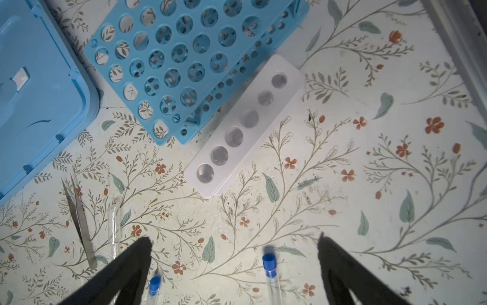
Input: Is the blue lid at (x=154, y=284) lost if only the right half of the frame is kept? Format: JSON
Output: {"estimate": "yes"}
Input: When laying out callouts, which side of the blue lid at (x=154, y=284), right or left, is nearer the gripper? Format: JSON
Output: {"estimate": "right"}
